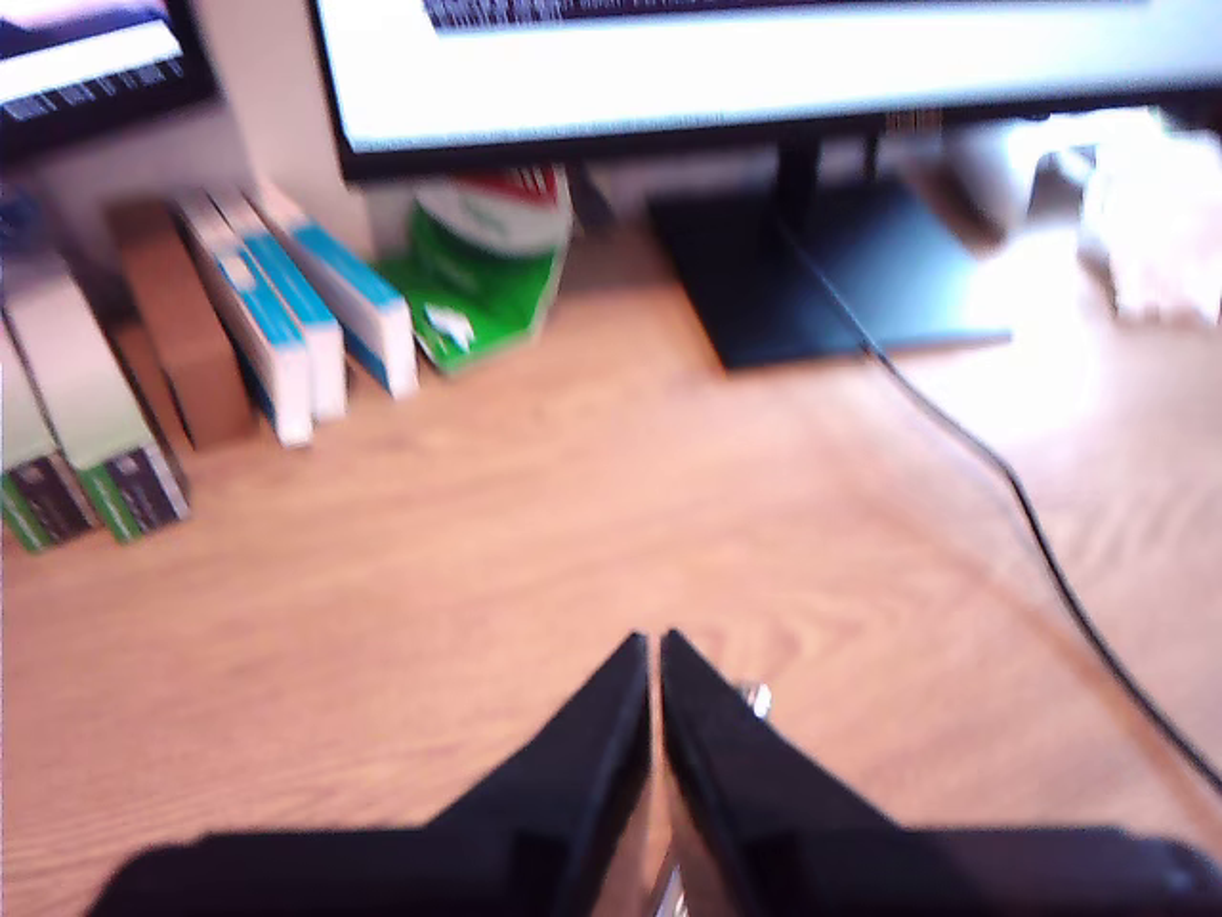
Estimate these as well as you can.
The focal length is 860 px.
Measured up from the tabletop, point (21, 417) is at 4.9 centimetres.
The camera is 30.6 centimetres above the tabletop.
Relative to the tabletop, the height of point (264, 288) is 5.1 centimetres.
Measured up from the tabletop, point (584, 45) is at 16.1 centimetres.
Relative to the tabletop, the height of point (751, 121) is 12.3 centimetres.
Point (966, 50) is 14.9 centimetres above the tabletop.
